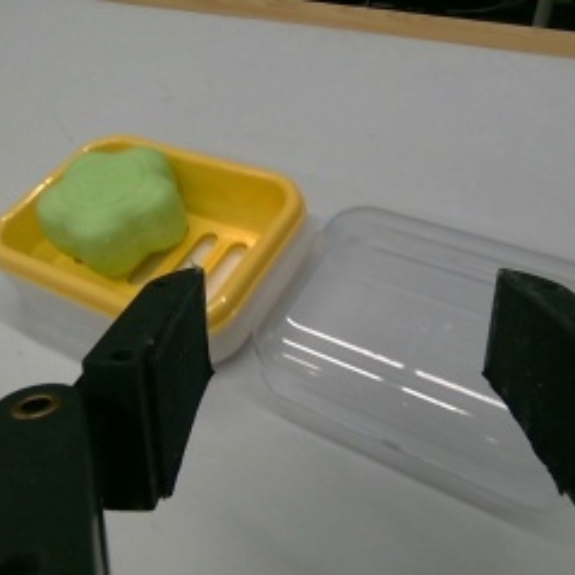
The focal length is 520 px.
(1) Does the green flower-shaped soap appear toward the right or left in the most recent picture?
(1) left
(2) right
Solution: (1) left
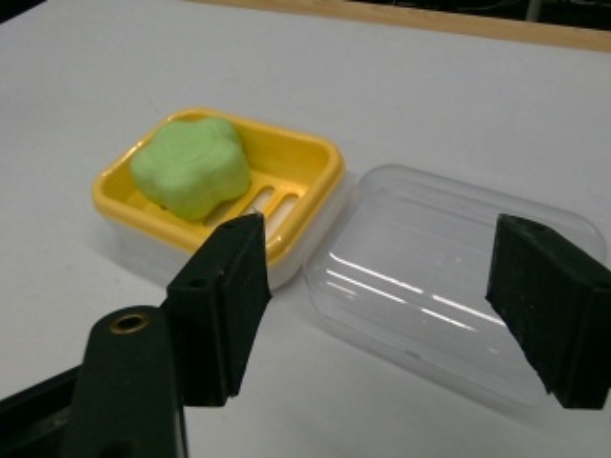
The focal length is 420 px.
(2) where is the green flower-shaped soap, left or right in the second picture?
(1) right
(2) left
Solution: (2) left
